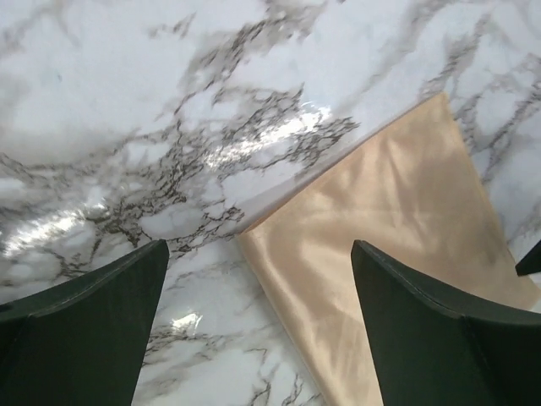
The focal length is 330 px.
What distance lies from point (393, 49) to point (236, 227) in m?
0.207

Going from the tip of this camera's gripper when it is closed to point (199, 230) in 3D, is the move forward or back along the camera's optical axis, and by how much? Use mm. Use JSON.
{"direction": "forward", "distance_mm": 78}

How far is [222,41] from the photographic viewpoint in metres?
0.231

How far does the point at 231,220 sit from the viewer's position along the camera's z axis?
23.5 cm

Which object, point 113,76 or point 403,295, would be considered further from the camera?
point 113,76

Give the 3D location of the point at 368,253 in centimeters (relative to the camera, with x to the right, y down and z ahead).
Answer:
(3.7, 1.8, 12.9)

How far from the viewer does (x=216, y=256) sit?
23.2 cm

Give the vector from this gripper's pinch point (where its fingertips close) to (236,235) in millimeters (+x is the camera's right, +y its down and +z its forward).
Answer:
(-20, 2, 88)

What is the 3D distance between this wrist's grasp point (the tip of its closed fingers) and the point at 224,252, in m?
0.090

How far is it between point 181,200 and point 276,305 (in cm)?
10.2

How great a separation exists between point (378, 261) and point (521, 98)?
35.6cm

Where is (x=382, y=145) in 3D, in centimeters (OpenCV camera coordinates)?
(9.4, -5.3, 28.3)

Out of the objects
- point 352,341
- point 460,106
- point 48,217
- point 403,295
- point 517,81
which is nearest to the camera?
point 403,295

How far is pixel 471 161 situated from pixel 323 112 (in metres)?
0.171

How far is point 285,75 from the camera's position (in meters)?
0.249

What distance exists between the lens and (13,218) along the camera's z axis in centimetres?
18.8

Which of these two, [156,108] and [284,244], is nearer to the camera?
[156,108]

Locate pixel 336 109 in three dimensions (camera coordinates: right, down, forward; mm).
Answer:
(51, -78, 266)

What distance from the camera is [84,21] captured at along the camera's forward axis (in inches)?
7.84

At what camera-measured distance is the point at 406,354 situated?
93 millimetres

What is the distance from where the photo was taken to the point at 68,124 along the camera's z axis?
0.197 m

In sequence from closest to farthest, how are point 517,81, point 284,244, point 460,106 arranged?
point 284,244
point 460,106
point 517,81

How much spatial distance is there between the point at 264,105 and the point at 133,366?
0.616ft

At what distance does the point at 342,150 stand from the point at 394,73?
0.089m

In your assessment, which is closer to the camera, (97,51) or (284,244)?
(97,51)

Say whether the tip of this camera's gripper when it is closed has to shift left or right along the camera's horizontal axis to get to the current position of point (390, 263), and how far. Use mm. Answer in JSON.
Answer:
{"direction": "right", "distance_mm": 47}

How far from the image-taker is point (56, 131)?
19.5 centimetres
